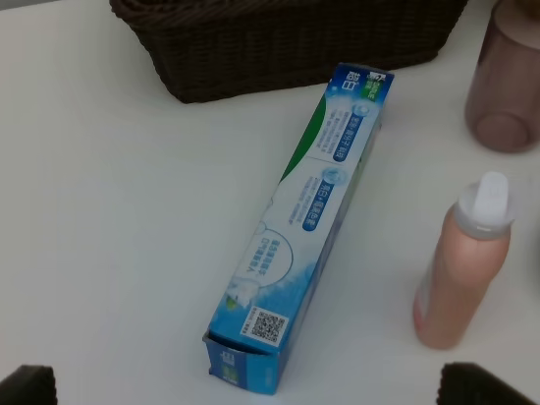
Operator: The cup, relative to the gripper: left side or right side? Tell me briefly.
Robot: Should be right.
Operator: Give me the depth of the cup. Tell me briefly.
Robot: 40.5 centimetres from the camera.
Operator: distance left right from fingers to the toothpaste box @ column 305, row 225? Tell me briefly.
Robot: It comes to 4.1 centimetres right.
Operator: My fingers need to get to the dark basket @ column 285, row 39. Left or right, up or down, forward or back, by how much each? Tell me briefly.
Robot: It needs 3.9 centimetres right, 3.6 centimetres up and 37.7 centimetres forward.
Operator: The pink pump bottle sits on which side of the fingers, left or right? Tell me briefly.
Robot: Hmm, right.
Operator: Estimate the distance from the camera to the pink pump bottle. Tell me briefly.
Robot: Somewhere near 30.0 centimetres.
Operator: Compute the distance along the gripper's forward axis from the finger tips to the toothpaste box. Tell me briefly.
Robot: Close to 22.4 centimetres.
